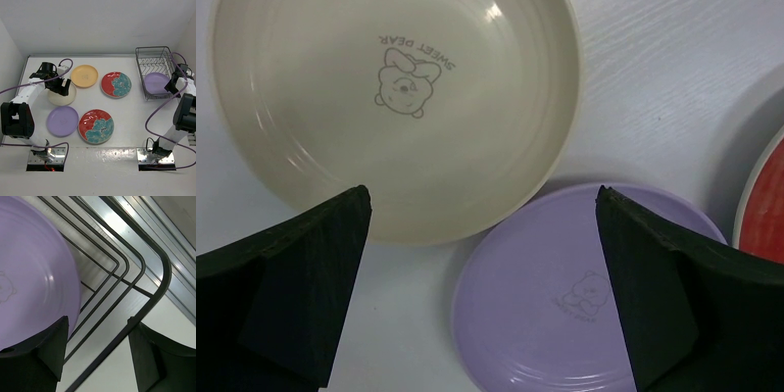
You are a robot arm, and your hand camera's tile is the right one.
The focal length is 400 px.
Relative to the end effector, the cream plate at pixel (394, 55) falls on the left.
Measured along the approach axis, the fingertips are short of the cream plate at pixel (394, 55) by 10.8 centimeters.
